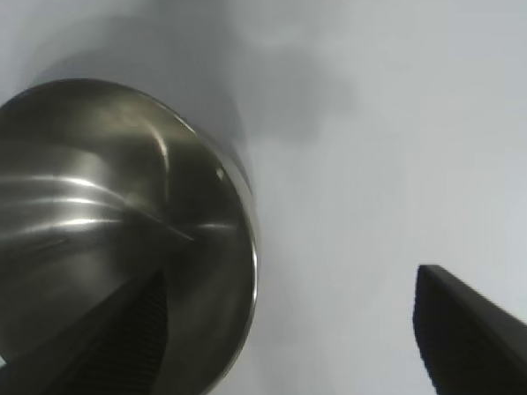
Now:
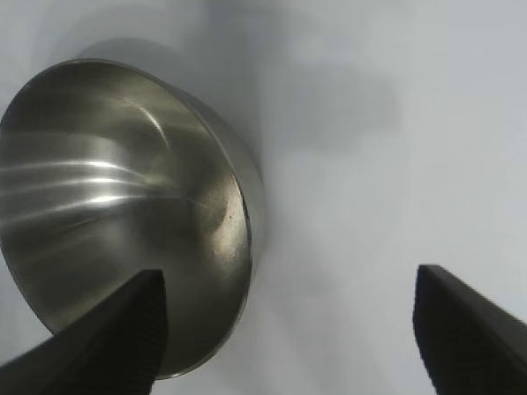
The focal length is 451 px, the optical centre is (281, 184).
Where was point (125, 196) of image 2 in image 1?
[99, 219]
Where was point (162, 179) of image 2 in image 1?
[143, 202]
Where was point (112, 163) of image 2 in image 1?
[91, 181]
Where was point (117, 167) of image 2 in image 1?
[96, 187]
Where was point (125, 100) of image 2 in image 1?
[118, 120]
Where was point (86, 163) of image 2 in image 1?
[63, 180]
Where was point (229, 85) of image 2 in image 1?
[230, 116]
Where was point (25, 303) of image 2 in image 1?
out of view
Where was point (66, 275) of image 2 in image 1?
[29, 305]
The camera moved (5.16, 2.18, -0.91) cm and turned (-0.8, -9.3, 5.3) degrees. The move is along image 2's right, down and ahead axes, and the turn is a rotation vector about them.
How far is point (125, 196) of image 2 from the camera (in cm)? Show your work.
Same point in image 1: (99, 219)
Lens distortion: small
Without the rotation = (99, 219) rotated by (0.8, 9.3, -5.3) degrees = (183, 224)
Parallax in x = 183 - 125 = 58 px
Pixels from centre = 183 - 281 = -98 px
Depth = (focal length · move right - pixels from centre · move ahead) / parallax = (451 · 5.16 - (-98) · (-0.91)) / 58 = (2327.16 - 89.18) / 58 = 2237.98 / 58 = 38.6 cm
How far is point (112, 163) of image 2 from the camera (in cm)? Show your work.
Same point in image 1: (91, 181)
Lens distortion: small
Without the rotation = (91, 181) rotated by (0.8, 9.3, -5.3) degrees = (172, 188)
Parallax in x = 172 - 112 = 60 px
Pixels from centre = 172 - 281 = -109 px
Depth = (focal length · move right - pixels from centre · move ahead) / parallax = (451 · 5.16 - (-109) · (-0.91)) / 60 = (2327.16 - 99.19) / 60 = 2227.97 / 60 = 37.1 cm
